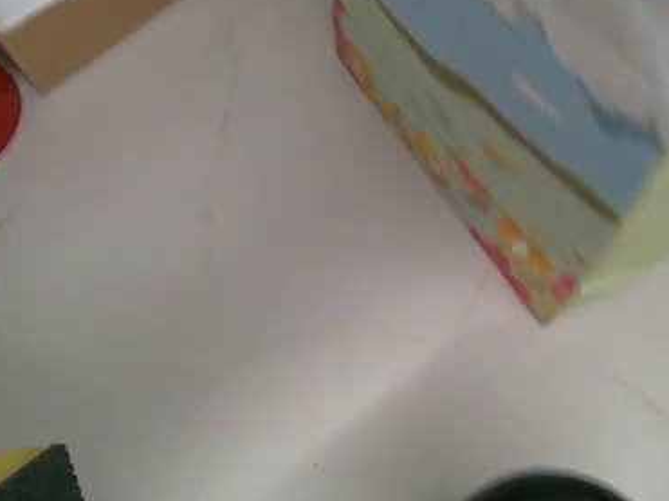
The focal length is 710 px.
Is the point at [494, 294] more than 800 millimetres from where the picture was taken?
no

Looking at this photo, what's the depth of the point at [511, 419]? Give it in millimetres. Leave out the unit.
353

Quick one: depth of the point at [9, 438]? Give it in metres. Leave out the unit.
0.369

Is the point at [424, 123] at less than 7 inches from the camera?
no

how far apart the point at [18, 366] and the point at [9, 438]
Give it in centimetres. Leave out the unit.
3.6

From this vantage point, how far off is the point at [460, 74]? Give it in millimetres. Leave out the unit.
267

